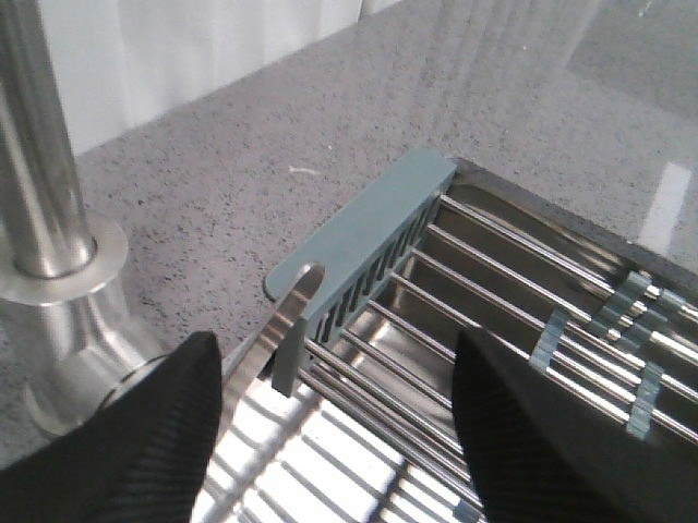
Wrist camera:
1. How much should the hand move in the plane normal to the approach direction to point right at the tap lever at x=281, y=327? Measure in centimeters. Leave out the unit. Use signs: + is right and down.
[-1.8, 2.9]
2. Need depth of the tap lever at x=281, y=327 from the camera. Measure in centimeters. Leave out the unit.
19.5
